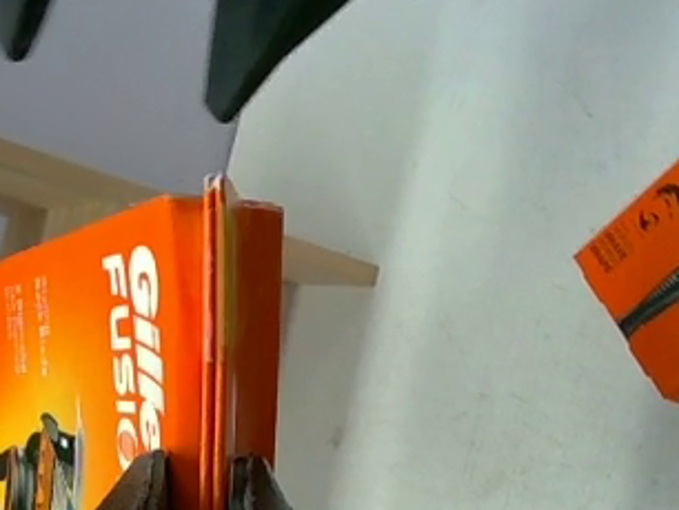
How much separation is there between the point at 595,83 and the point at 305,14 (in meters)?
0.309

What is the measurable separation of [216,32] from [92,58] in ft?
1.713

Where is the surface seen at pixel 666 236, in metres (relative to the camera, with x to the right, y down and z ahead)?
(0.158, -0.008, 0.447)

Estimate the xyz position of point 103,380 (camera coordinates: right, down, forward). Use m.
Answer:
(-0.046, 0.024, 0.164)

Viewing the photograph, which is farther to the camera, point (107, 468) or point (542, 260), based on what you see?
point (542, 260)

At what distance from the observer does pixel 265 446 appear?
144 mm

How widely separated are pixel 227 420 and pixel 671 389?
33.8cm

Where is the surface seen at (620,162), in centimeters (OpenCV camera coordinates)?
(15.4, -4.9, 51.2)

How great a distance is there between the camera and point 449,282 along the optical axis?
58.7 centimetres

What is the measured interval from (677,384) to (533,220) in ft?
0.517

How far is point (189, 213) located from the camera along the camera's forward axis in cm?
14.2

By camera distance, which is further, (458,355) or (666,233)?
(458,355)

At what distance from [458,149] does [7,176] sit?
296mm

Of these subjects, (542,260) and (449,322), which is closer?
(542,260)

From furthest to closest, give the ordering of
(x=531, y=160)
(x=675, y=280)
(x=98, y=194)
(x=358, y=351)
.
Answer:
(x=358, y=351)
(x=531, y=160)
(x=98, y=194)
(x=675, y=280)

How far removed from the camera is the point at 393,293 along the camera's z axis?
0.626 meters

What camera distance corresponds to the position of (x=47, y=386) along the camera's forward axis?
0.189 m

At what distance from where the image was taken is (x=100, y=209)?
0.521 metres

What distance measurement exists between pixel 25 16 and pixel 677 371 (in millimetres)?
327

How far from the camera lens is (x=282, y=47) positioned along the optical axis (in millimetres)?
282

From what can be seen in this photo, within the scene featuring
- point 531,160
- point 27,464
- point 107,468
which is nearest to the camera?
point 107,468

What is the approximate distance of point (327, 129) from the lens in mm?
742

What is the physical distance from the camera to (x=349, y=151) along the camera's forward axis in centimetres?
71.2
